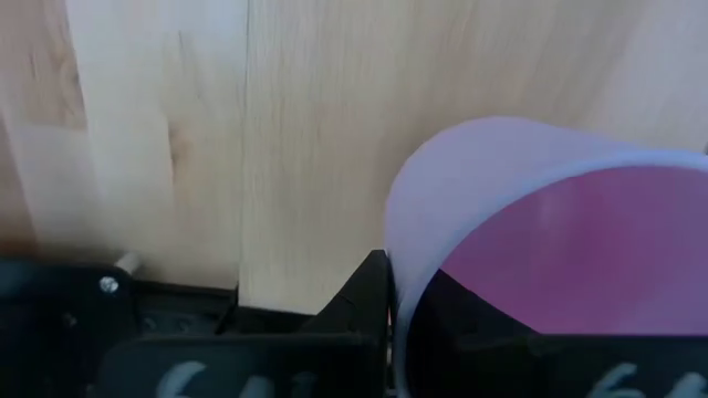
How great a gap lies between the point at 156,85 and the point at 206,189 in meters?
0.06

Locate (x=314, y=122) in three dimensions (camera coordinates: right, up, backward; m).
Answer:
(-0.020, 0.037, -0.167)

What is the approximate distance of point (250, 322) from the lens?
20.2cm

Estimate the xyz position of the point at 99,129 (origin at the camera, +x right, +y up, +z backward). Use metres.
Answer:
(-0.143, 0.040, -0.196)

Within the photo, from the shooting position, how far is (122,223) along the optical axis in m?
0.22

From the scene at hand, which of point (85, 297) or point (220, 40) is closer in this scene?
point (220, 40)

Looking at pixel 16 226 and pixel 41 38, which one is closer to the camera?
pixel 41 38

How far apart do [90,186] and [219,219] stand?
0.08m

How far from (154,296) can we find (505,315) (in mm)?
227

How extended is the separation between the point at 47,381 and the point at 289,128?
0.20 metres

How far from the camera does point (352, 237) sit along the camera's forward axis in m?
0.19

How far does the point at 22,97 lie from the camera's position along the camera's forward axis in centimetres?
18.9

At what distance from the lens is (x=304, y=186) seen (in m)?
0.18

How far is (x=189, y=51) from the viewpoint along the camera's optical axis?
0.18m

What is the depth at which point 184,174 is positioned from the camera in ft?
0.68

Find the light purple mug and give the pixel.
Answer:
[553,221]

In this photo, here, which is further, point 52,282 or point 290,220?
point 52,282

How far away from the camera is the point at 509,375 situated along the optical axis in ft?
0.14
